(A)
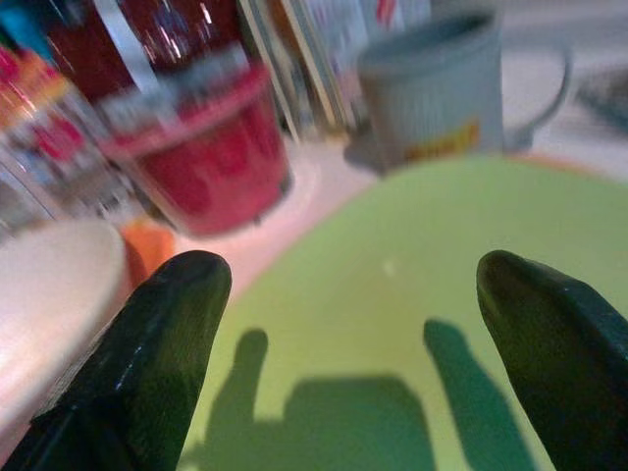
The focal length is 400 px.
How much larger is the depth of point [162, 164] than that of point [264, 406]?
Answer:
Around 11.5 cm.
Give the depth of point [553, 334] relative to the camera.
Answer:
Around 7.0 cm.
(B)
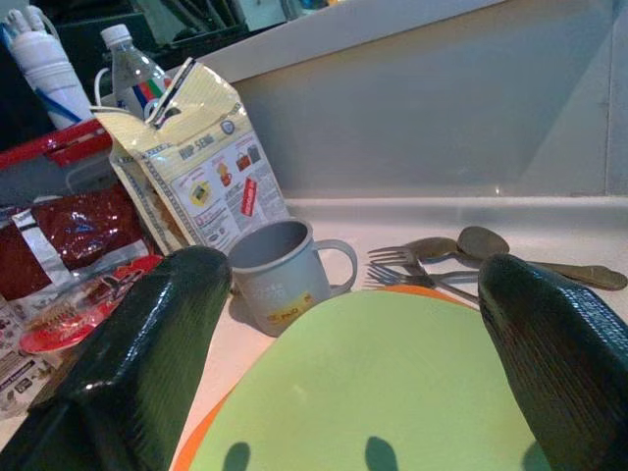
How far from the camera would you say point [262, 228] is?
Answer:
Around 39.0 cm.
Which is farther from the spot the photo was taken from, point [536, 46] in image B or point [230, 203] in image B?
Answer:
Point [230, 203] in image B.
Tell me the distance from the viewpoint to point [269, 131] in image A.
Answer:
Around 28.0 cm.
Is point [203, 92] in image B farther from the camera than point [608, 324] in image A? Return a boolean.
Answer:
True
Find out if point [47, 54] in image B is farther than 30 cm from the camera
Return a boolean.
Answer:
True
